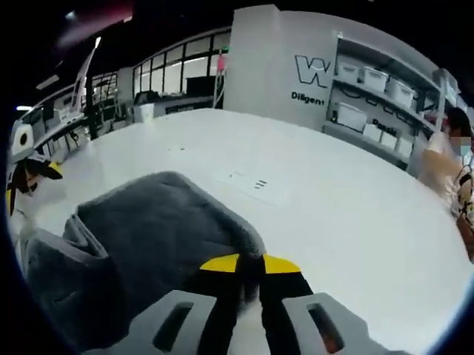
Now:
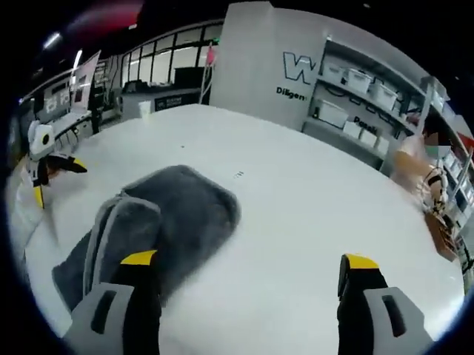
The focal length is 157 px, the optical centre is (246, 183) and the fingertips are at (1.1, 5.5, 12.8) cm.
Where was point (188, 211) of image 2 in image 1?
[169, 246]
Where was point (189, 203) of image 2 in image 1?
[173, 232]
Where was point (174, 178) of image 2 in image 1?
[154, 192]
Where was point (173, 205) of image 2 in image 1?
[147, 236]
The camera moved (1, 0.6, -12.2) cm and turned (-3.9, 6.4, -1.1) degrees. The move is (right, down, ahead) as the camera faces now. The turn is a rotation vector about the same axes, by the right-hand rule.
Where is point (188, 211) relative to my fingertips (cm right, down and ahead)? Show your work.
In image 1: (169, 246)
Lens distortion: too large to triangulate
Depth by eye ≈ 22.1 cm
Right of the camera ≈ -8.6 cm
Down from the camera ≈ 4.2 cm
Offset = (right, down, depth) − fingertips = (-8.6, 4.2, 22.1) − (1.1, 5.5, 12.8) = (-9.7, -1.3, 9.3) cm
If I closed now, would that point be between the fingertips? no
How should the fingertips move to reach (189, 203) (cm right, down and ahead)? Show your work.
In image 1: (173, 232)
Lens distortion: too large to triangulate
Depth by eye ≈ 23.4 cm
Right of the camera ≈ -8.8 cm
Down from the camera ≈ 3.1 cm
Offset = (right, down, depth) − fingertips = (-8.8, 3.1, 23.4) − (1.1, 5.5, 12.8) = (-9.9, -2.4, 10.6) cm
If I closed now, would that point be between the fingertips? no
